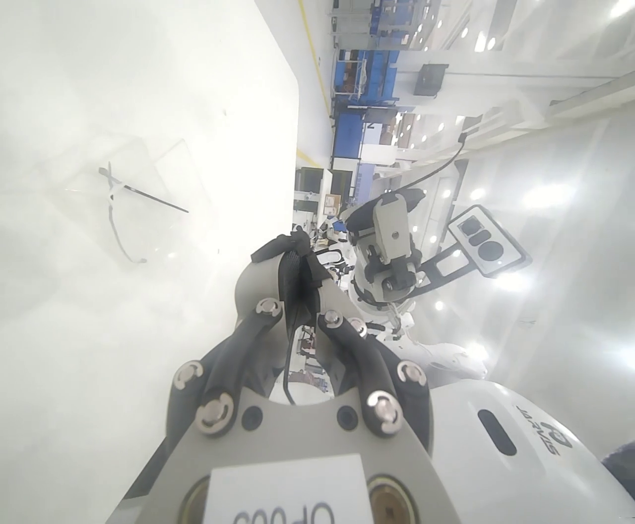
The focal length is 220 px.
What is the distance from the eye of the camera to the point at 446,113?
4487 mm

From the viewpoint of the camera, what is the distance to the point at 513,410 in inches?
14.37

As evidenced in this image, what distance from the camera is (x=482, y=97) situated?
425.9 cm

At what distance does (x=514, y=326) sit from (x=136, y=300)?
594.1 centimetres

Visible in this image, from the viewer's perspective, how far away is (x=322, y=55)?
357.4 centimetres

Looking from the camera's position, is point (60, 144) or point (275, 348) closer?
point (275, 348)

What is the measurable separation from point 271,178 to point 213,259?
0.293 m

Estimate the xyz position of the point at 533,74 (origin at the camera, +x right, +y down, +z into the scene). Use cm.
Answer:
(404.9, -331.0, 393.5)

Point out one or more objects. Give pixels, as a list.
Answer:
- thin black strand (289,347)
- spare black tie (154,199)
- clear plastic sheet (164,164)
- white tie (116,190)

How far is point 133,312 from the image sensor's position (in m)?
0.223

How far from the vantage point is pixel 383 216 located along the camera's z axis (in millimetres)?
152

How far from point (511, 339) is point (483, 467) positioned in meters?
5.599

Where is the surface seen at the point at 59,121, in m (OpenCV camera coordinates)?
(-0.166, -0.093, 0.149)

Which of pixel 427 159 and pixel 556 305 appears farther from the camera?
pixel 427 159

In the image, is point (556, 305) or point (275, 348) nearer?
point (275, 348)

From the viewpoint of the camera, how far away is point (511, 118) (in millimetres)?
4193

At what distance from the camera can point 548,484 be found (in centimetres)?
28.2

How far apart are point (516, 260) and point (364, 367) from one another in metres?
0.200
